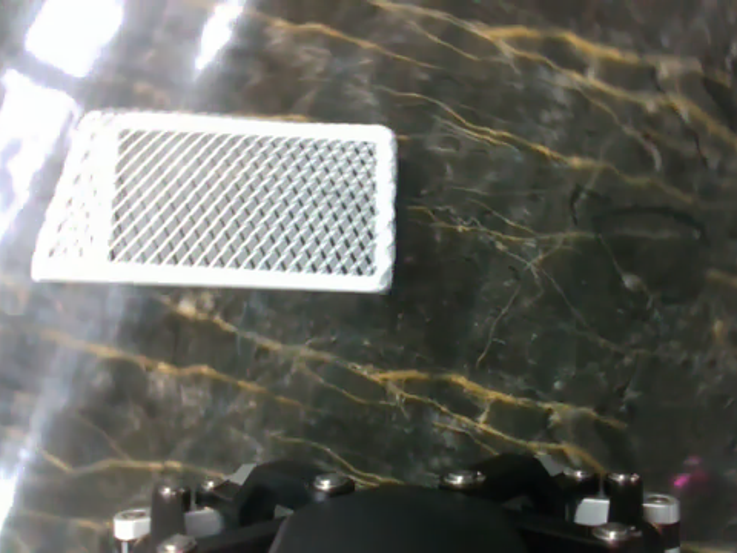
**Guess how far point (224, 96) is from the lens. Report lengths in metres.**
Roughly 0.291 metres from the viewpoint.

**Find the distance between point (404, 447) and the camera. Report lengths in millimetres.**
It's 281 millimetres away.

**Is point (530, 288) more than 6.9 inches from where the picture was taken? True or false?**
True

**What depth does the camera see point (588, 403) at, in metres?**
Point (588, 403) sits about 0.286 metres away.

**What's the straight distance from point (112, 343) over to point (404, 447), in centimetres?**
The distance is about 12.2 centimetres.

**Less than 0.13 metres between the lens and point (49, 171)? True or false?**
False

